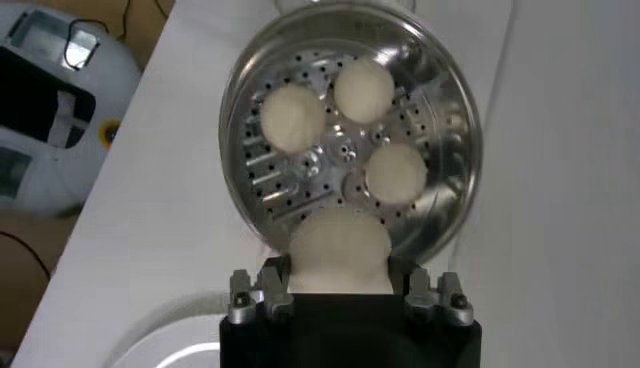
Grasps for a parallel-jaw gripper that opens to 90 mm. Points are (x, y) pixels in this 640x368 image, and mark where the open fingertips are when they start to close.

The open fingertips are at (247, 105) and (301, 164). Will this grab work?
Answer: No

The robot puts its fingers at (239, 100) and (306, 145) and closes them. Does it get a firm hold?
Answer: No

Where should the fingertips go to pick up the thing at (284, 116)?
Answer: [[257, 99], [326, 139]]

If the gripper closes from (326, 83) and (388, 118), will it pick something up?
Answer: Yes

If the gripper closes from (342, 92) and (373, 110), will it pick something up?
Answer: No

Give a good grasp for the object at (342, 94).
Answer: [[336, 67], [386, 119]]

